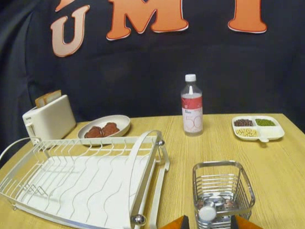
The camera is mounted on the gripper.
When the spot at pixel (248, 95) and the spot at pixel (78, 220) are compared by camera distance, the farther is the spot at pixel (248, 95).
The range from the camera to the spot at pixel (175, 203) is 28 cm.
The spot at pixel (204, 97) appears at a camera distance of 69 cm.
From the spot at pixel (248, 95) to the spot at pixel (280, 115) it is 15 cm.
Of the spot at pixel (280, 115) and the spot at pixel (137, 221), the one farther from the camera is the spot at pixel (280, 115).
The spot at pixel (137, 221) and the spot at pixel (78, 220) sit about 16 cm from each other.
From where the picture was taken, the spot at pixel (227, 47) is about 59 cm away.
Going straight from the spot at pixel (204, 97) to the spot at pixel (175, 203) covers 51 cm.
